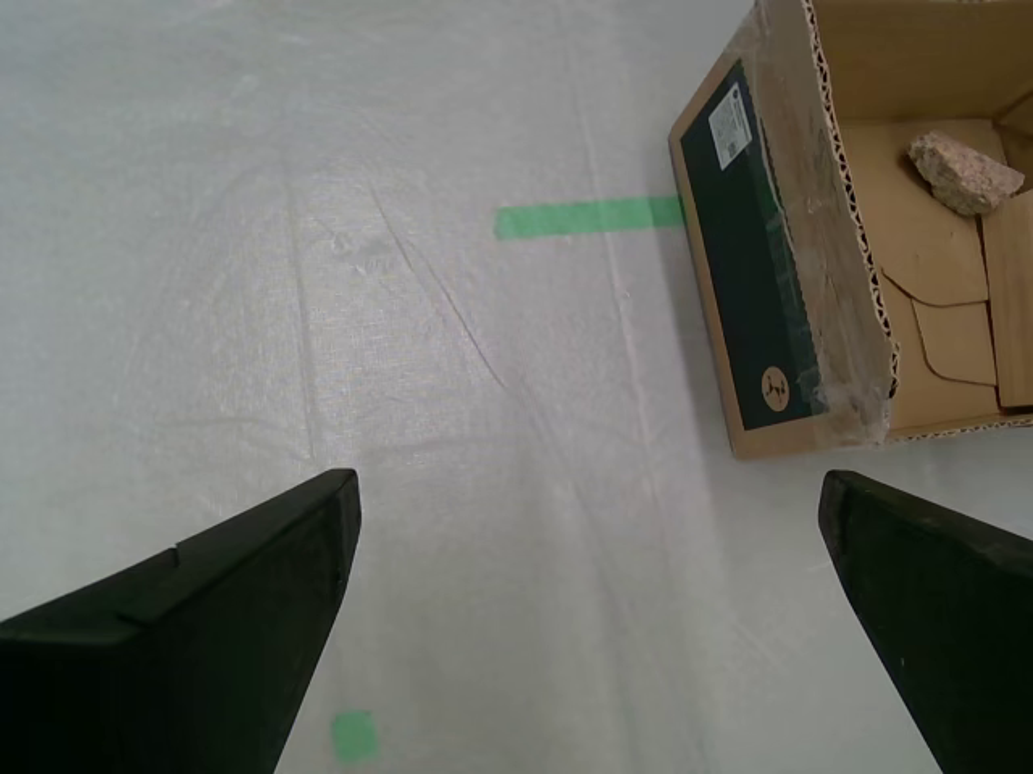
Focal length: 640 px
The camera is 0.322 meters above the tabletop.
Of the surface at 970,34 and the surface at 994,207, the surface at 994,207 is lower.
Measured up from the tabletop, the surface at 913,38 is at 0.082 meters.
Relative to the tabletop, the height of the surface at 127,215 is 0.000 meters.
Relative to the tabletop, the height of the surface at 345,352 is 0.000 meters.
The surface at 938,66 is 0.061 meters above the tabletop.
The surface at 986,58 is 0.066 meters above the tabletop.
